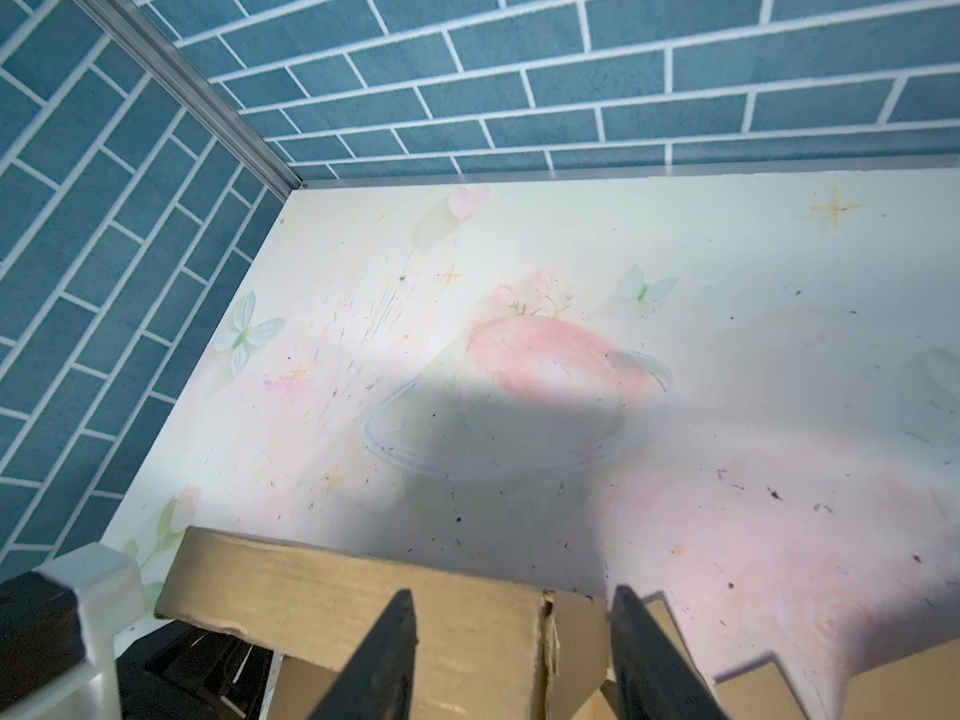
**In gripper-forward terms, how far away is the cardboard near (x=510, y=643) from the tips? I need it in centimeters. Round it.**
3

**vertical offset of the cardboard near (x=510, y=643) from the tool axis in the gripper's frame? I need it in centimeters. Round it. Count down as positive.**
6

